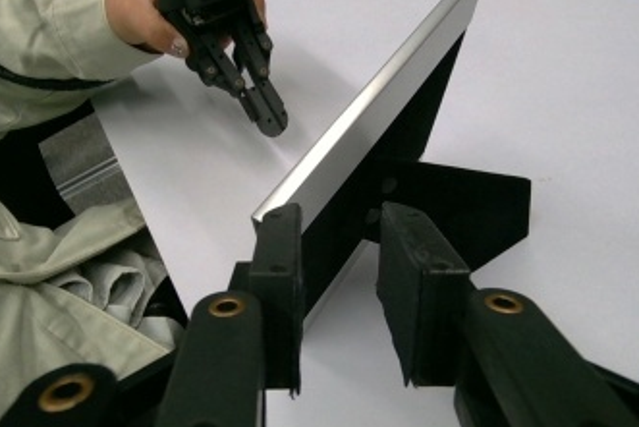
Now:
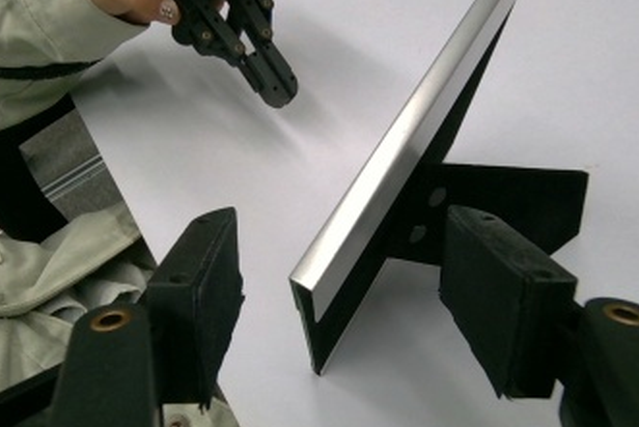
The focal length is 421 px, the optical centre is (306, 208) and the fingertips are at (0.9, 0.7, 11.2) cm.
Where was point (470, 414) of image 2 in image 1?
[405, 397]
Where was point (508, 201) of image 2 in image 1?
[456, 200]
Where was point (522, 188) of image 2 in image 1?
[470, 188]
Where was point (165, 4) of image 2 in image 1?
[176, 41]
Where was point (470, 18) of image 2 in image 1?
[420, 29]
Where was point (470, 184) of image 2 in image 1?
[420, 180]
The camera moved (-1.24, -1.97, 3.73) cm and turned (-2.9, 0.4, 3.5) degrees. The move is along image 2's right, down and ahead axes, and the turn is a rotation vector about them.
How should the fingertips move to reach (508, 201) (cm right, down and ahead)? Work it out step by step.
Match in image 1: (456, 200)
Lens distortion: small
Corrected for the turn = (456, 200) rotated by (2.9, -0.4, -3.5) degrees = (452, 170)
Parallax in x = 452 − 508 = -56 px
Pixels from centre = 452 − 306 = 146 px
Depth = (focal length × move right − pixels from centre × move ahead) ÷ parallax = (421 × (-1.24) − 146 × 3.73) ÷ (-56) = (-522.04 − 544.58) ÷ (-56) = -1066.62 ÷ (-56) = 19.0 cm
Right of the camera = (x − centre x) × depth ÷ focal length = (508 − 306) × 19.0 ÷ 421 = 9.1 cm
Down from the camera = (y − centre y) × depth ÷ focal length = (201 − 208) × 19.0 ÷ 421 = -0.3 cm
Offset = (right, down, depth) − fingertips = (9.1, -0.3, 19.0) − (0.9, 0.7, 11.2) = (8.2, -1.0, 7.8) cm
If I closed now, would that point be between the fingertips? no
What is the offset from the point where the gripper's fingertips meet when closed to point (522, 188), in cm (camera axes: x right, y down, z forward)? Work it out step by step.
Match in image 1: (470, 188)
Lens distortion: small
Corrected for the turn = (470, 188) rotated by (2.9, -0.4, -3.5) degrees = (465, 157)
Parallax in x = 465 − 522 = -57 px
Pixels from centre = 465 − 306 = 159 px
Depth = (focal length × move right − pixels from centre × move ahead) ÷ parallax = (421 × (-1.24) − 159 × 3.73) ÷ (-57) = (-522.04 − 593.07) ÷ (-57) = -1115.11 ÷ (-57) = 19.6 cm
Right of the camera = (x − centre x) × depth ÷ focal length = (522 − 306) × 19.6 ÷ 421 = 10.1 cm
Down from the camera = (y − centre y) × depth ÷ focal length = (188 − 208) × 19.6 ÷ 421 = -0.9 cm
Offset = (right, down, depth) − fingertips = (10.1, -0.9, 19.6) − (0.9, 0.7, 11.2) = (9.2, -1.6, 8.4) cm
If I closed now, would that point be between the fingertips? no
